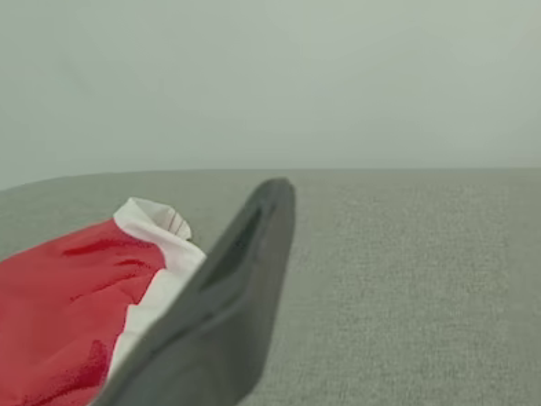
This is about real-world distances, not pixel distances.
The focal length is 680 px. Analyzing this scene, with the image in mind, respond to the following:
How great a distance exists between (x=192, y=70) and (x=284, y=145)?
11.0 centimetres

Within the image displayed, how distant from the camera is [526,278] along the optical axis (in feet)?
1.073

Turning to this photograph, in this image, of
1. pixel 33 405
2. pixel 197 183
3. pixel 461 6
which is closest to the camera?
pixel 33 405

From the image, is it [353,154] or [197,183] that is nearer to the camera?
[197,183]

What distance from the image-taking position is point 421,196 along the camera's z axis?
42.6cm

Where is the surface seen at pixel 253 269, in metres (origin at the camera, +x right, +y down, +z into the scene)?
(-0.002, 0.009, 0.093)

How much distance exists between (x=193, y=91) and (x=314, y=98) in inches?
4.46

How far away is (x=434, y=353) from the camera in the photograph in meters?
0.291

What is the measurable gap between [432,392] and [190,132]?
1.483 ft

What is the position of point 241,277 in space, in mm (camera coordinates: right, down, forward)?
(-3, 10, 91)

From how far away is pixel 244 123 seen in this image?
66.5 cm

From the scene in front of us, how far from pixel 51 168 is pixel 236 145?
0.183m

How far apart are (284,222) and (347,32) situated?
1.766 ft

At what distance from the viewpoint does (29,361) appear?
287mm

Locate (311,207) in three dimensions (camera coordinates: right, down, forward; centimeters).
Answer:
(2.8, 0.3, 43.0)

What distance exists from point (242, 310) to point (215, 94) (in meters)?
0.582

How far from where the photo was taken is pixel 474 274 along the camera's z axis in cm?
33.8

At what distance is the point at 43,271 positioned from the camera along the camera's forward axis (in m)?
0.355

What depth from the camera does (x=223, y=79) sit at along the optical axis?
2.127 ft

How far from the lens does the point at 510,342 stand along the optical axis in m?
0.289

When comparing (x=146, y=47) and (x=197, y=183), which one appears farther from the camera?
(x=146, y=47)

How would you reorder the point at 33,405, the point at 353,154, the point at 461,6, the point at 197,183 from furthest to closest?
the point at 353,154 → the point at 461,6 → the point at 197,183 → the point at 33,405
